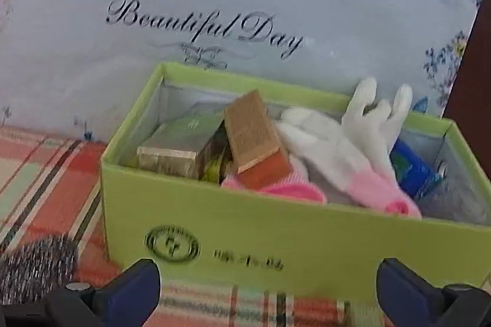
Can you estimate how wide the gold carton actually is? Roughly is fine. Answer in a sentence.
The span of the gold carton from edge to edge is 3 centimeters.
Between the gold carton and the steel wool scourer, what's closest to the camera? Answer in a sentence.
Of the gold carton and the steel wool scourer, the one in front from the camera's view is the steel wool scourer.
How far back from the lens is the green open box? Roughly is fine. Answer in a sentence.
In this image, the depth of the green open box is roughly 27 centimeters.
